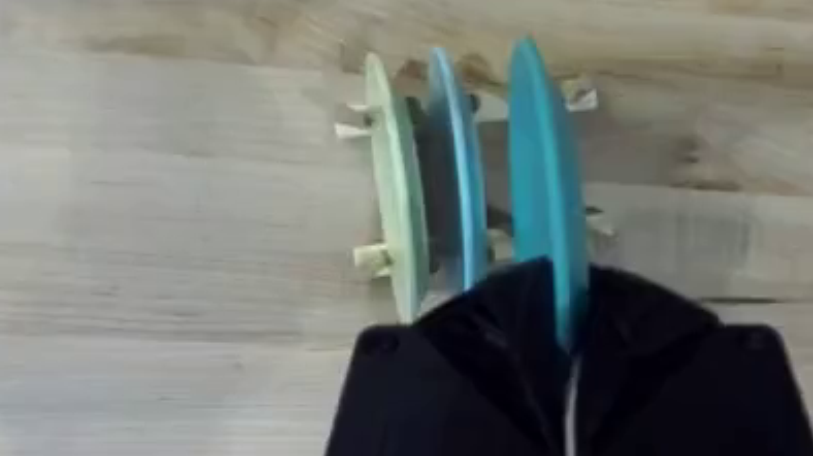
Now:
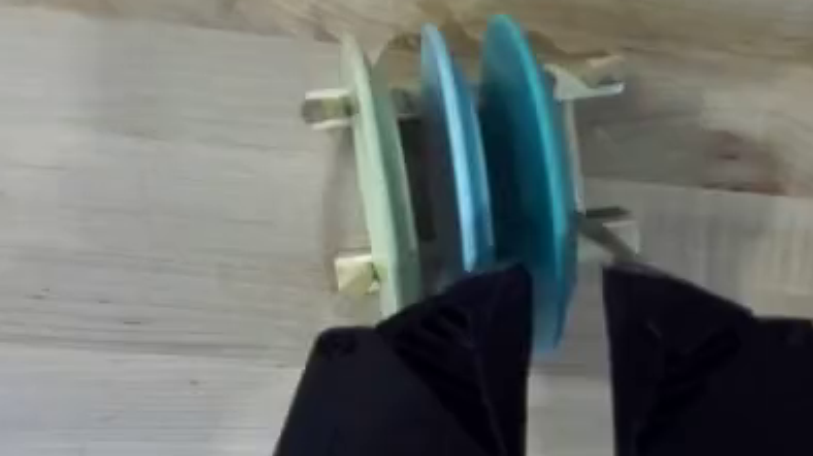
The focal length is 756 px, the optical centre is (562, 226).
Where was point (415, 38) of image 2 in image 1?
[423, 66]
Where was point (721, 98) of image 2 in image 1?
[680, 110]
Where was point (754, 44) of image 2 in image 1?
[706, 65]
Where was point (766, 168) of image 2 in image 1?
[723, 169]
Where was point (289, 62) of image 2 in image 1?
[319, 91]
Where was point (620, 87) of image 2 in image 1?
[593, 103]
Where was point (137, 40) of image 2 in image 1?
[194, 76]
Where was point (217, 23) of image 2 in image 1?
[260, 61]
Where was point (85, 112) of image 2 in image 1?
[151, 137]
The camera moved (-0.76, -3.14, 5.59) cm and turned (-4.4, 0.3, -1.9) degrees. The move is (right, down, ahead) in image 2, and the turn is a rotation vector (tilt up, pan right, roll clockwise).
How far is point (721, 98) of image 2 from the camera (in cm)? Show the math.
Match in image 1: (680, 110)
Lens distortion: small
Corrected for the turn = (680, 110) rotated by (4.4, -0.3, 1.9) degrees = (682, 54)
Shift in y = 54 - 98 = -44 px
Pixels from centre = 54 - 226 = -172 px
Depth = (focal length * move down - pixels from centre * move ahead) / shift = (756 * (-3.14) - (-172) * 5.59) / (-44) = (-2373.84 - (-961.48)) / (-44) = -1412.36 / (-44) = 32.1 cm
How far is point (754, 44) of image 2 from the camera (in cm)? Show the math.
Match in image 1: (706, 65)
Lens distortion: small
Corrected for the turn = (706, 65) rotated by (4.4, -0.3, 1.9) degrees = (711, 8)
Shift in x = 711 - 754 = -43 px
Pixels from centre = 711 - 562 = 149 px
Depth = (focal length * move right - pixels from centre * move ahead) / shift = (756 * (-0.76) - 149 * 5.59) / (-43) = (-574.56 - 832.91) / (-43) = -1407.47 / (-43) = 32.7 cm
